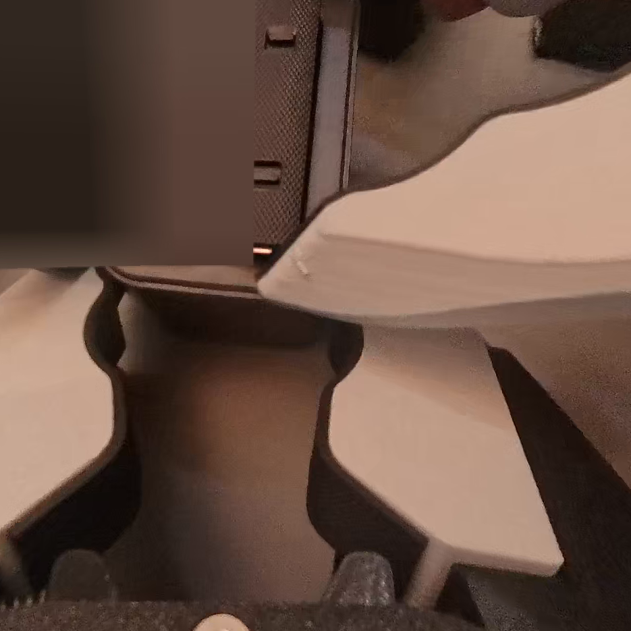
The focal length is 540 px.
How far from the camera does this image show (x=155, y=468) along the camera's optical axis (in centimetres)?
13.7

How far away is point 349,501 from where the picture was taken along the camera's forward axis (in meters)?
0.073

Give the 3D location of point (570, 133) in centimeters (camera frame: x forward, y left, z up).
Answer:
(6.6, -2.8, 2.1)

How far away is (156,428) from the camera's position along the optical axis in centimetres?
13.9

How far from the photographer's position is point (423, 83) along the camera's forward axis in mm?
167

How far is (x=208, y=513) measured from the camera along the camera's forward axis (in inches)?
5.32

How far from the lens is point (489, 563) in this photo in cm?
6.7

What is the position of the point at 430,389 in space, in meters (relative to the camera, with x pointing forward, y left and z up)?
(0.088, -0.016, -0.011)

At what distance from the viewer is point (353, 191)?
0.078 meters

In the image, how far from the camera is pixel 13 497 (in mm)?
62

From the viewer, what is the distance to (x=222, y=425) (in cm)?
14.0
